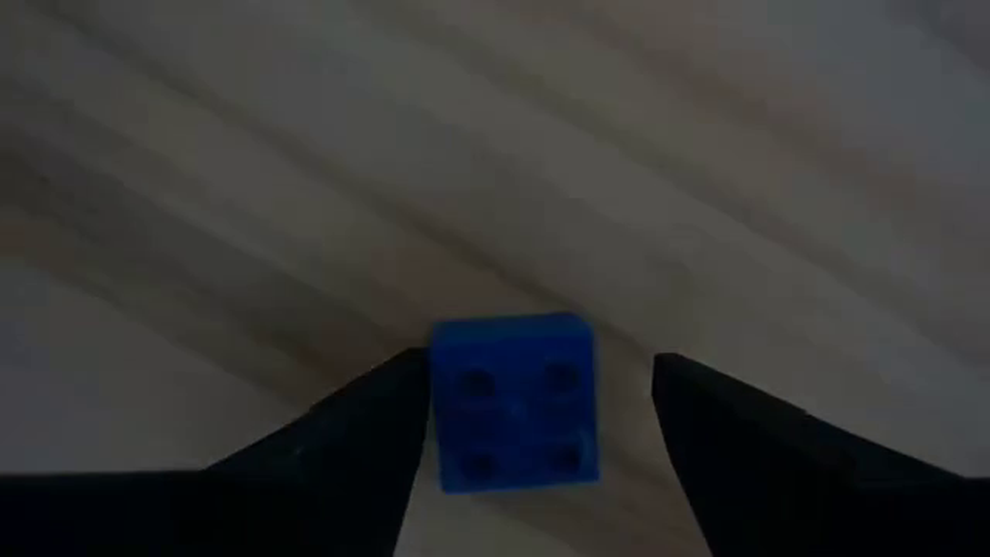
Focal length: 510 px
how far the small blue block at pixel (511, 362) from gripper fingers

Looks like 16 millimeters.

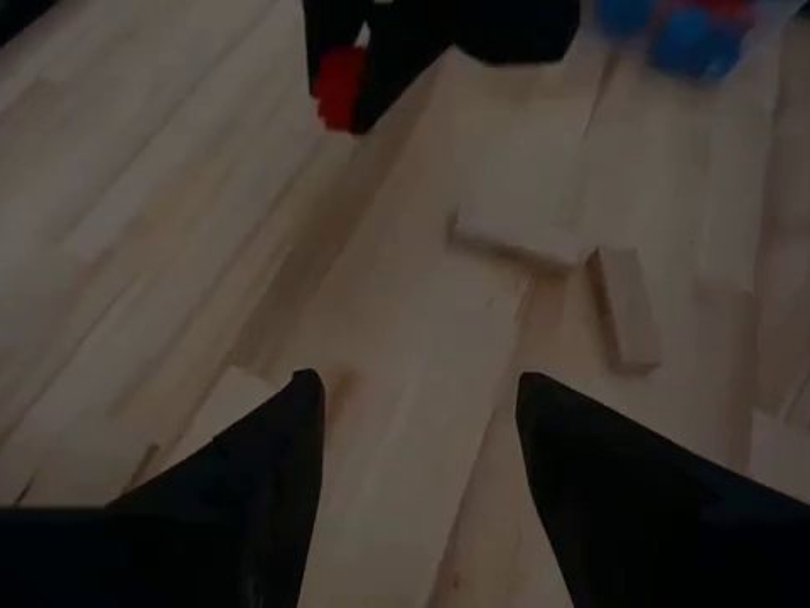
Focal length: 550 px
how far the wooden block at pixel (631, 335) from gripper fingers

Looks like 236 millimeters.

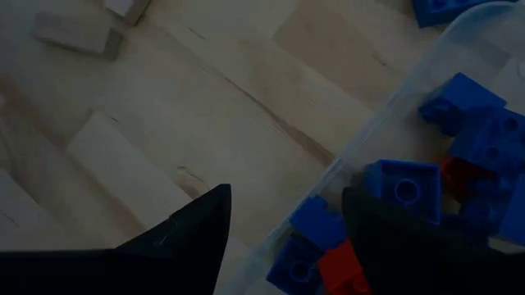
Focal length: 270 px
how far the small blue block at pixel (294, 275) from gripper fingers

Looks like 86 millimeters.

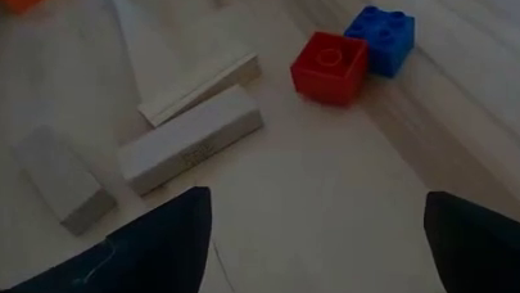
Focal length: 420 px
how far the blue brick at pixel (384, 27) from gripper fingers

Looks like 150 millimeters.

